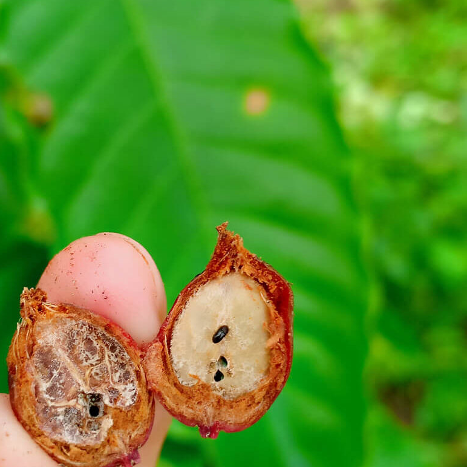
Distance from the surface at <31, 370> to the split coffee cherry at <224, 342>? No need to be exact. About 2 cm apart.
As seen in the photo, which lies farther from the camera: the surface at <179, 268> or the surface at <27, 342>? The surface at <179, 268> is further.
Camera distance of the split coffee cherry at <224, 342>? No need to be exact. Close to 8 cm.
